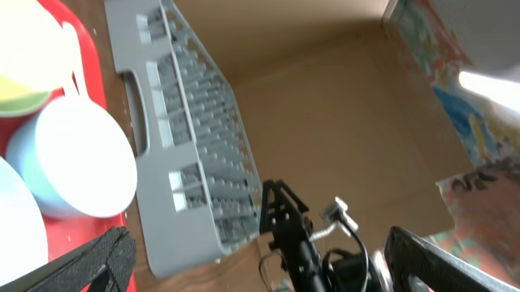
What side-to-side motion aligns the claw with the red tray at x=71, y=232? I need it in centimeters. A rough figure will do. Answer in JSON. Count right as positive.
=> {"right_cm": -18}
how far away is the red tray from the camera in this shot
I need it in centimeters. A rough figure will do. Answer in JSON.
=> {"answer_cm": 25}
